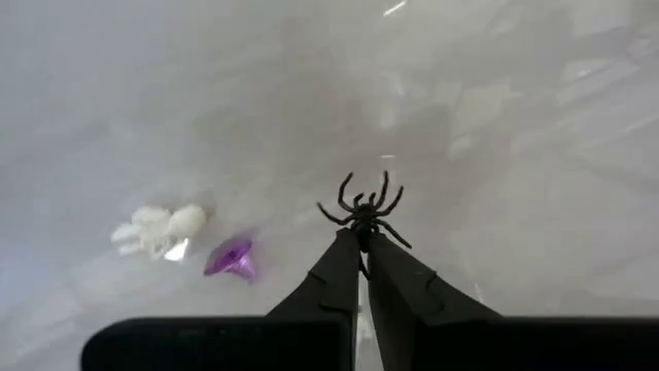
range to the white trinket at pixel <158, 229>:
13.3 centimeters
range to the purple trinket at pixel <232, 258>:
14.3 centimeters
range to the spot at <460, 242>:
15.0 centimeters
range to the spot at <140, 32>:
11.7 centimeters
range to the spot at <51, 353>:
15.7 centimeters
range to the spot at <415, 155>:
13.6 centimeters
